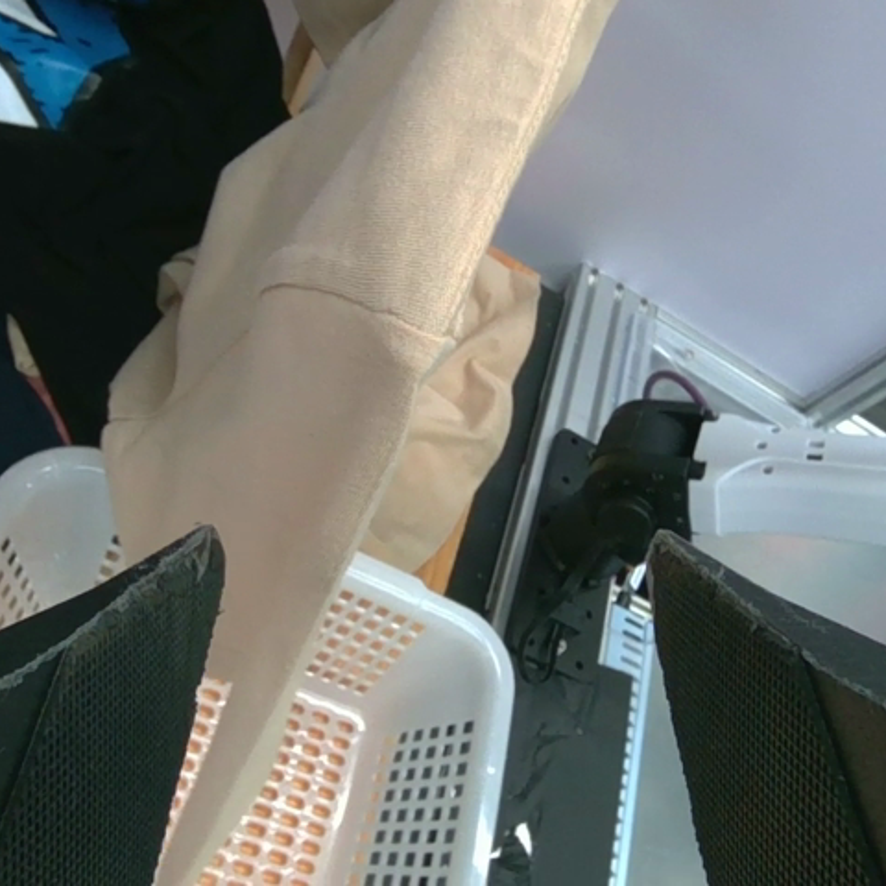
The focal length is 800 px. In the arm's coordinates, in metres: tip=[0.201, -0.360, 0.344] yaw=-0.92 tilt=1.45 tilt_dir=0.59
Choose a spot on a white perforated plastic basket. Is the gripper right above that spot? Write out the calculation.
White perforated plastic basket: pixel (373, 811)
Where the gripper would land: (170, 802)
Offset right in the image ≈ 0.105 m
Offset up in the image ≈ 0.001 m
Image right, in the arm's axes = (cos(yaw), sin(yaw)) = (cos(-0.92), sin(-0.92)) = (0.606, -0.796)
Image up, in the arm's axes = (-sin(yaw), cos(yaw)) = (0.796, 0.606)
Move = offset right × image right + offset up × image up = 0.105 × (0.606, -0.796) + 0.001 × (0.796, 0.606) = (0.064, -0.083) m
New position = tip + move = (0.201, -0.360) + (0.064, -0.083) = (0.265, -0.443) m
Distance to move = √(0.064² + (-0.083)²) = 0.105 m
Lined up (within 0.02 m)? 0.105 ≥ 0.02, so no
